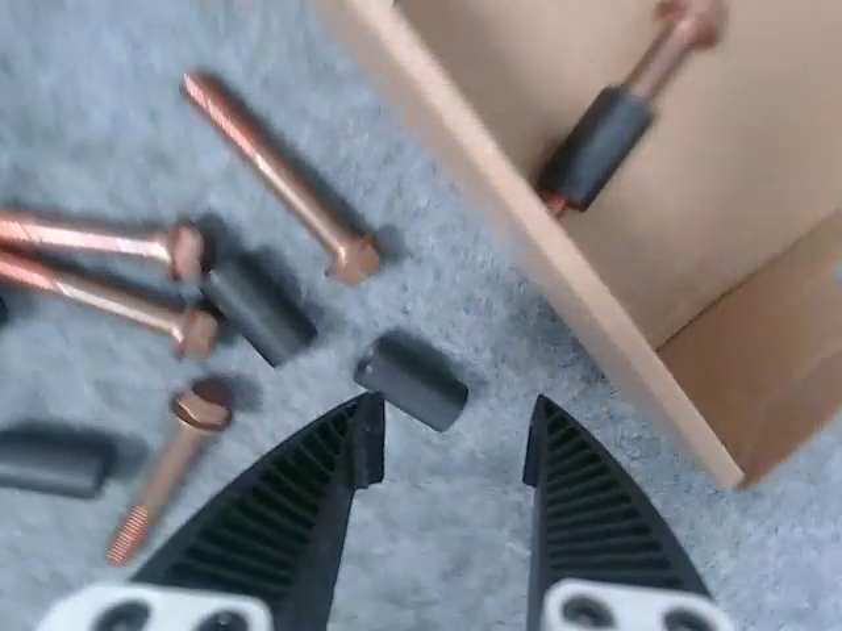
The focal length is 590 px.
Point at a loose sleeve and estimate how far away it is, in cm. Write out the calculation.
Position in the image: (411, 381)
Opposite edges: (370, 349), (464, 407)
Size in pixels = √((464 - 370)² + (407 - 349)²) = 110 px
Physical size ≈ 3.6 cm
Distance from the camera = focal length · physical size / size in pixels = 590 · 3.6 / 110 = 19.3 cm
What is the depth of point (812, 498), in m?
0.241
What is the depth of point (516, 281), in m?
0.200
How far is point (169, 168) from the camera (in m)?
0.176
